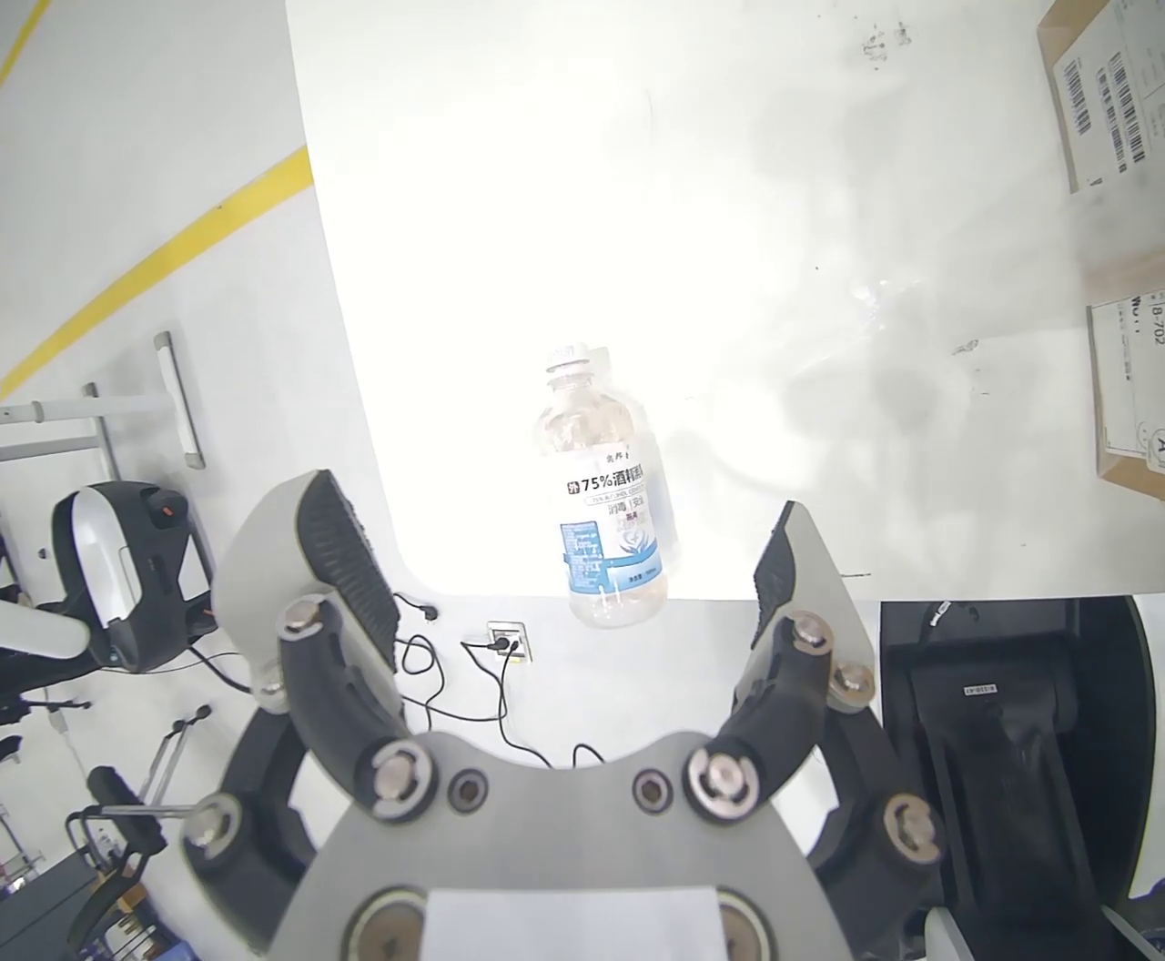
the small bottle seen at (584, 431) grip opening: 0.055 m
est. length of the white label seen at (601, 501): 0.085 m
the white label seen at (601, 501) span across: 0.053 m
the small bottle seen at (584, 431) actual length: 0.183 m
